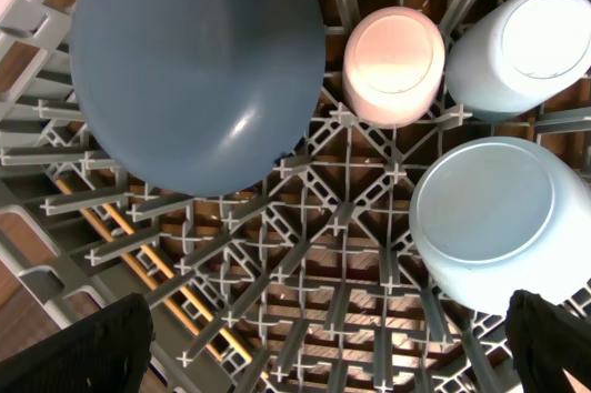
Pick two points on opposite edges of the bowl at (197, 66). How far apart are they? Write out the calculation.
Actual size: about 17.2 cm
Opposite edges: (77, 94), (318, 94)
Size in pixels = 318 - 77 = 241 px
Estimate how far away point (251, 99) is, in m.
0.219
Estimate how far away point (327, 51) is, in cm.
30.6
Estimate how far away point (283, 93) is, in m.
0.226
